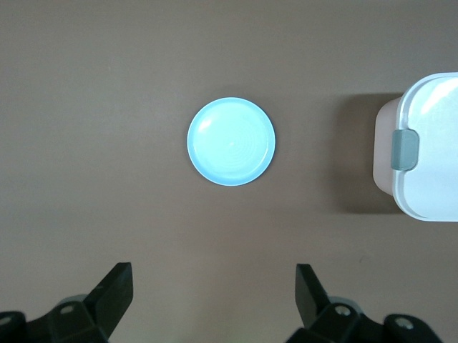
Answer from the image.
Of the two, the white lidded box at (429,142) and the empty light blue plate at (231,141), the one nearest the camera is the white lidded box.
The physical width of the empty light blue plate at (231,141) comes out to 18.7 centimetres.
